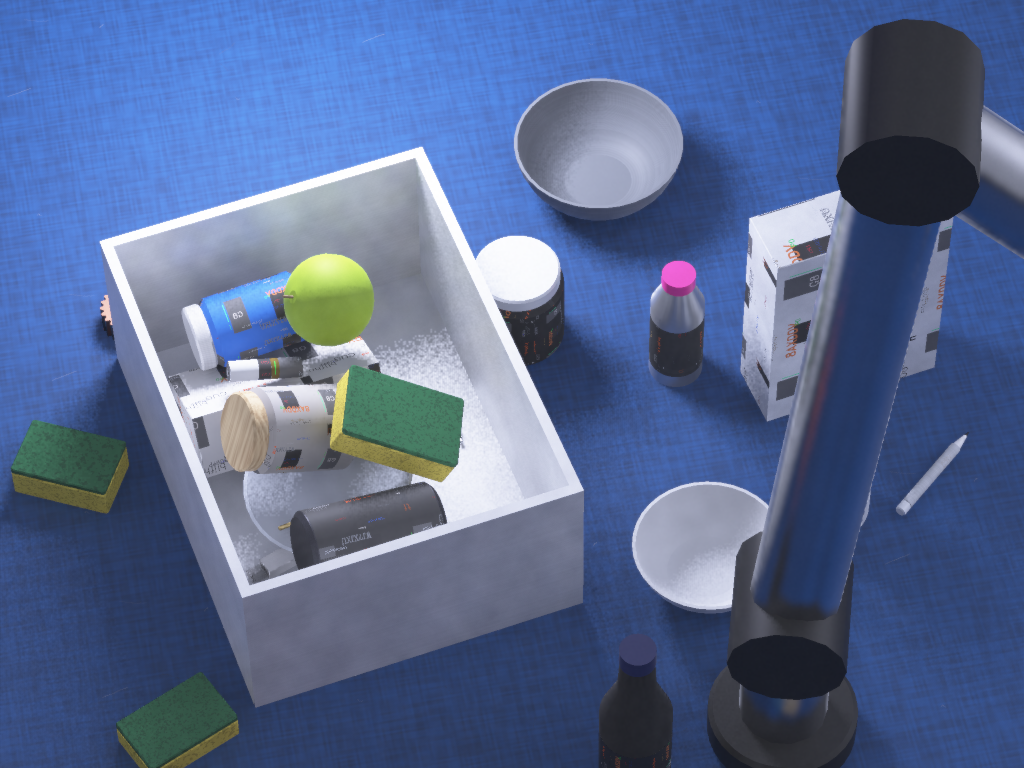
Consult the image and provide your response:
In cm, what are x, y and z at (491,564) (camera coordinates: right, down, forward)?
(-1.7, 15.2, 332.2)

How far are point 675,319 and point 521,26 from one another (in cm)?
46.5

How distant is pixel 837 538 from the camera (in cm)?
305.2

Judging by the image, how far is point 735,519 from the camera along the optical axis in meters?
3.450

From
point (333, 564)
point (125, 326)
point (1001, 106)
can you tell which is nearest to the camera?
point (333, 564)

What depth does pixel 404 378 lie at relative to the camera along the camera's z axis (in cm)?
356.5

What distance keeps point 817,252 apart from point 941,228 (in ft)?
0.384

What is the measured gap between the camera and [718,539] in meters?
3.455

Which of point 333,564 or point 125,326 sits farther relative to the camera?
point 125,326

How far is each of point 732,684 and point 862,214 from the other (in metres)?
0.703

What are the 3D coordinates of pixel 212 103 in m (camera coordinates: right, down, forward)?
(-0.286, -0.268, 3.766)

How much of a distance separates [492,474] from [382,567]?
26.2 centimetres

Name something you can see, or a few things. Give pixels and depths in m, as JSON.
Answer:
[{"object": "sponge", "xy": [70, 466], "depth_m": 3.471}, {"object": "jar", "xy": [240, 323], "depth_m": 3.464}]

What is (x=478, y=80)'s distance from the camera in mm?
3780

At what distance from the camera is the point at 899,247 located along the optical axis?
275.0cm

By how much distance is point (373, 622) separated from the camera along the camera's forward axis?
332.6 cm

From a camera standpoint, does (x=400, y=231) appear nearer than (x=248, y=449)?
No

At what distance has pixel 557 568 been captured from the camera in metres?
3.365
